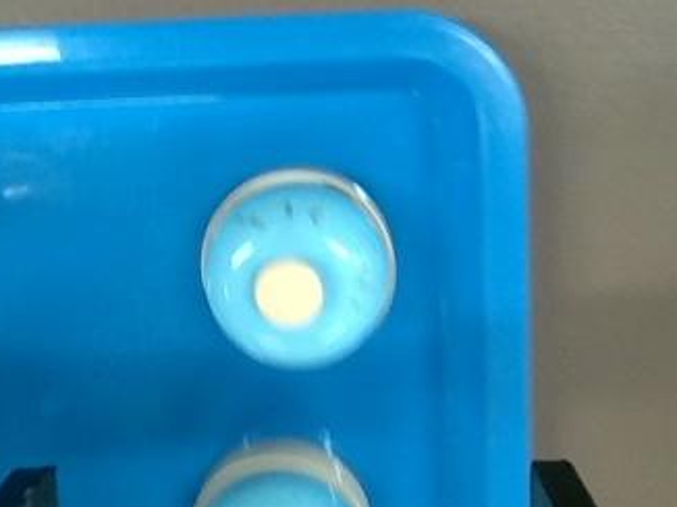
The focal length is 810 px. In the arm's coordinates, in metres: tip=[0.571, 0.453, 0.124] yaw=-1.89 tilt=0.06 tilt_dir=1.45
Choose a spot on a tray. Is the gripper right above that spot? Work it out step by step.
Tray: at (499, 306)
Where the gripper would land: (326, 345)
Error right in the image ≈ 0.054 m
Error up in the image ≈ 0.009 m
Image right, in the arm's axes = (cos(yaw), sin(yaw)) = (cos(-1.89), sin(-1.89)) = (-0.314, -0.949)
Image up, in the arm's axes = (-sin(yaw), cos(yaw)) = (0.949, -0.314)
Move = error right · image right + error up · image up = 0.054 · (-0.314, -0.949) + 0.009 · (0.949, -0.314) = (-0.008, -0.054) m
New position = tip + move = (0.571, 0.453) + (-0.008, -0.054) = (0.563, 0.399) m
Distance to move = √((-0.008)² + (-0.054)²) = 0.055 m
Lined up (within 0.02 m)? 0.055 ≥ 0.02, so no
